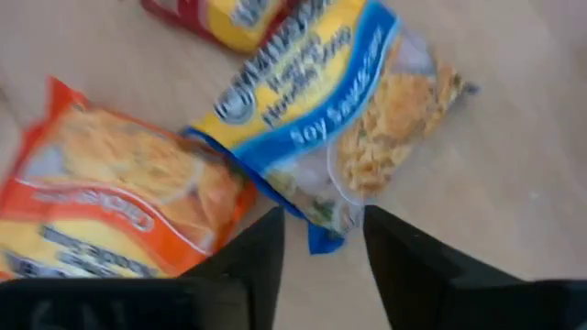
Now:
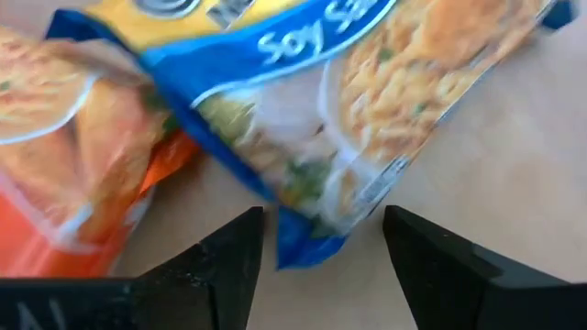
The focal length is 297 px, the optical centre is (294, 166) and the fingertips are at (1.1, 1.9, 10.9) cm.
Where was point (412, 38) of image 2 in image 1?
[377, 123]
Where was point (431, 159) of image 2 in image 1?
[398, 185]
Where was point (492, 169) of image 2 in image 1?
[438, 187]
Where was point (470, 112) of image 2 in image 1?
[425, 153]
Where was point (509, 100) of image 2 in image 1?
[448, 143]
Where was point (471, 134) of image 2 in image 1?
[425, 166]
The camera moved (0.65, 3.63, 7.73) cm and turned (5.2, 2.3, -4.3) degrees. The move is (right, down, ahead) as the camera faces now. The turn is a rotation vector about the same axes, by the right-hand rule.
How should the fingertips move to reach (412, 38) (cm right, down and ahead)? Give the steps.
In image 1: (377, 123)
Lens distortion: small
With the camera's turn undone = (377, 123) rotated by (-5.2, -2.3, 4.3) degrees = (366, 156)
Disparity in y = 156 - 38 = 118 px
Pixels from centre = 156 - 166 = -10 px
Depth = (focal length * move down - pixels from centre * move ahead) / disparity = (297 * 3.63 - (-10) * 7.73) / 118 = (1078.11 - (-77.3)) / 118 = 1155.41 / 118 = 9.8 cm
Right of the camera = (x - centre x) * depth / focal length = (412 - 294) * 9.8 / 297 = 3.9 cm
Down from the camera = (y - centre y) * depth / focal length = (38 - 166) * 9.8 / 297 = -4.2 cm
Offset = (right, down, depth) - fingertips = (3.9, -4.2, 9.8) - (1.1, 1.9, 10.9) = (2.8, -6.1, -1.1) cm
If I closed now, would that point be between the fingertips? no
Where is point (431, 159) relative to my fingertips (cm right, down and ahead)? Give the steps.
In image 1: (398, 185)
Lens distortion: small
With the camera's turn undone = (398, 185) rotated by (-5.2, -2.3, 4.3) degrees = (383, 219)
Disparity in y = 219 - 159 = 60 px
Pixels from centre = 219 - 166 = 53 px
Depth = (focal length * move down - pixels from centre * move ahead) / disparity = (297 * 3.63 - 53 * 7.73) / 60 = (1078.11 - 409.69) / 60 = 668.42 / 60 = 11.1 cm
Right of the camera = (x - centre x) * depth / focal length = (431 - 294) * 11.1 / 297 = 5.1 cm
Down from the camera = (y - centre y) * depth / focal length = (159 - 166) * 11.1 / 297 = -0.3 cm
Offset = (right, down, depth) - fingertips = (5.1, -0.3, 11.1) - (1.1, 1.9, 10.9) = (4.0, -2.2, 0.2) cm
If I closed now, would that point be between the fingertips? no
